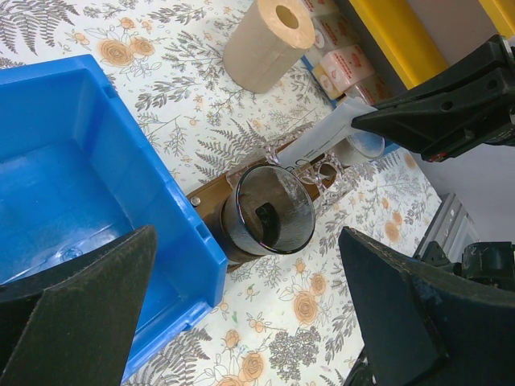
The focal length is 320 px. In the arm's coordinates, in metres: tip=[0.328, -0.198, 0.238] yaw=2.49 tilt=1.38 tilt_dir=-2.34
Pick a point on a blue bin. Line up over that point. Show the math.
Blue bin: at (84, 180)
Where the gripper would land: (135, 296)
Gap right in the image: about -0.071 m
Gap up in the image: about 0.107 m
Image right, in the arm's axes = (cos(yaw), sin(yaw)) = (cos(2.49), sin(2.49)) = (-0.795, 0.606)
Image up, in the arm's axes = (-sin(yaw), cos(yaw)) = (-0.606, -0.795)
Move = gap right * image right + gap up * image up = -0.071 * (-0.795, 0.606) + 0.107 * (-0.606, -0.795) = (-0.008, -0.128) m
Goal = tip + move = (0.328, -0.198) + (-0.008, -0.128) = (0.320, -0.326) m
Distance to move = sqrt((-0.008)^2 + (-0.128)^2) = 0.128 m
Already lined up (within 0.02 m)? 0.128 >= 0.02, so no
